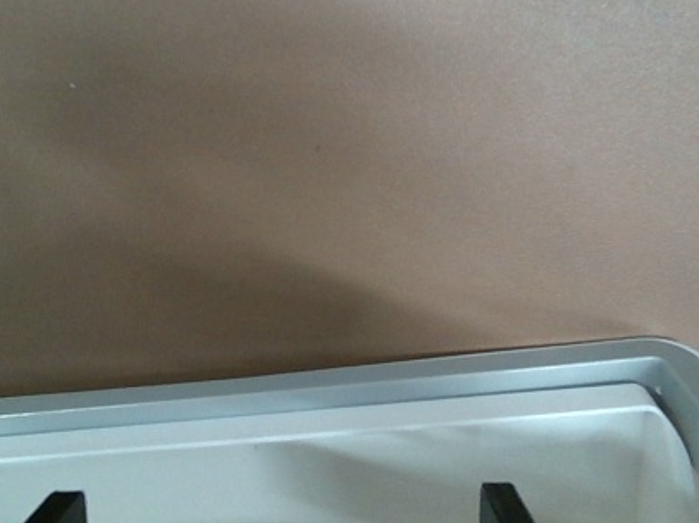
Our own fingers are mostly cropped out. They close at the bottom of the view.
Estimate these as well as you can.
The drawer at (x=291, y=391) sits 3.6 cm from the gripper's fingertips.
